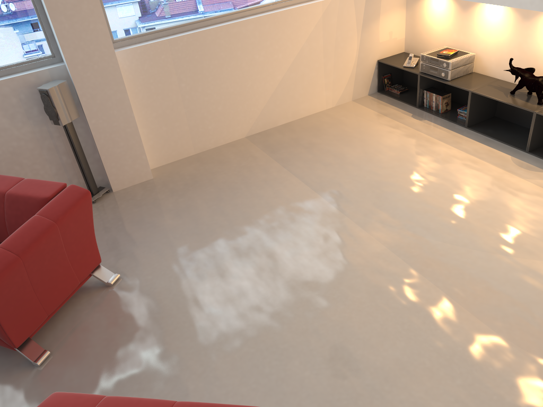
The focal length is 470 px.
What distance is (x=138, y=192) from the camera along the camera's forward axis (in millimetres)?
4450

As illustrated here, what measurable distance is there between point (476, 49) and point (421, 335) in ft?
11.0

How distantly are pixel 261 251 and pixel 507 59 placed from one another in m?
3.08

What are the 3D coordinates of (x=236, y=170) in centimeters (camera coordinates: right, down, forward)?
(-34, -32, 457)

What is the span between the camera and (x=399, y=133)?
481 centimetres

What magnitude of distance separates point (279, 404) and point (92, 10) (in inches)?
128

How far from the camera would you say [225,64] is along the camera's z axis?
4.69 metres

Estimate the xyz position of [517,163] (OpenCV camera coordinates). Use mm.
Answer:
(2138, -348, 4082)

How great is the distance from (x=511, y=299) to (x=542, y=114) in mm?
1899

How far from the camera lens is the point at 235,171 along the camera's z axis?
14.9ft

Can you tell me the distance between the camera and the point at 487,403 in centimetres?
232

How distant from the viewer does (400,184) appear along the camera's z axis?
404 centimetres

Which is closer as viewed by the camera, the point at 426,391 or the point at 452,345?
the point at 426,391

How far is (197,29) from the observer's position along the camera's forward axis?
14.7ft

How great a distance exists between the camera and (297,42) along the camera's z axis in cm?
496

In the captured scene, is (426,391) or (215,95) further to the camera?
(215,95)

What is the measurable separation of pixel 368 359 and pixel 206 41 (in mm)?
3277

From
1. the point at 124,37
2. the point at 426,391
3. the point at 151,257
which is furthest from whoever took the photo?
the point at 124,37

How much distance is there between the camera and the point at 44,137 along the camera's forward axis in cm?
418

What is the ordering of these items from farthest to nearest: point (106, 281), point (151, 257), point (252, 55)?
1. point (252, 55)
2. point (151, 257)
3. point (106, 281)

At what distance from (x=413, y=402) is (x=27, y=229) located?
2395 millimetres

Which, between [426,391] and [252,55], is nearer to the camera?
[426,391]

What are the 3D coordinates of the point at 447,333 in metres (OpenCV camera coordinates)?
(1.01, 0.75, 2.70)
